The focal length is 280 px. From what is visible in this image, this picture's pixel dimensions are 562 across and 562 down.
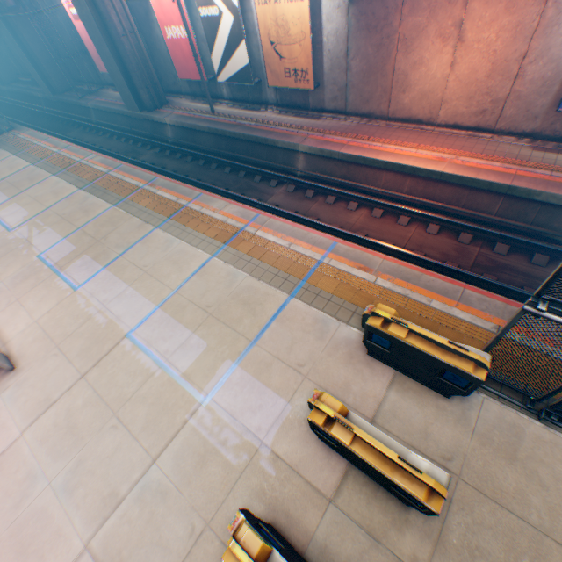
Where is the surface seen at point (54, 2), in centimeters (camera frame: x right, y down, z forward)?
(-1632, -2005, 2020)

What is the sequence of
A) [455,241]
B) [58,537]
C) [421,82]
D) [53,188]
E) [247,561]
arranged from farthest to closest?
[53,188] → [421,82] → [455,241] → [58,537] → [247,561]

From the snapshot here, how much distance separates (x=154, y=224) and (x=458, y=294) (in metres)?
9.97

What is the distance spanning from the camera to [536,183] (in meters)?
8.67

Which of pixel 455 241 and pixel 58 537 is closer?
pixel 58 537

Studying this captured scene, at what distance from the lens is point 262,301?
7.43 m

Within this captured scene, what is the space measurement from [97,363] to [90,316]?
5.59ft

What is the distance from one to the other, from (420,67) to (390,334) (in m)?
10.8

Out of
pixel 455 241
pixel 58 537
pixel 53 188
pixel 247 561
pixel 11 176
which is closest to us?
pixel 247 561

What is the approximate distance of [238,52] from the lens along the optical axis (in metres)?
13.5

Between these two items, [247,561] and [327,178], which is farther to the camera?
[327,178]

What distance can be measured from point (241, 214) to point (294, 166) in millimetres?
4959

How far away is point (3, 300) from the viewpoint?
9.05 metres

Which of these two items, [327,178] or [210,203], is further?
[327,178]

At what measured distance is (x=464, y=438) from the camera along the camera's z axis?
16.1 feet

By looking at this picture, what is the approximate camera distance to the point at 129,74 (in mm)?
17016

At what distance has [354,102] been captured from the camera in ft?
41.2

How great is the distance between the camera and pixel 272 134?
44.5 feet

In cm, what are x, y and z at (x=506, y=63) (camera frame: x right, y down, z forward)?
(718, -692, 895)

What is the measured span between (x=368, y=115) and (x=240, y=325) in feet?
37.2

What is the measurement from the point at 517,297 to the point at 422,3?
976cm

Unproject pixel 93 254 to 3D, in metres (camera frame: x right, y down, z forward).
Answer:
(-6.56, -0.94, 9.84)

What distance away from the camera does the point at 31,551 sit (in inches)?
192
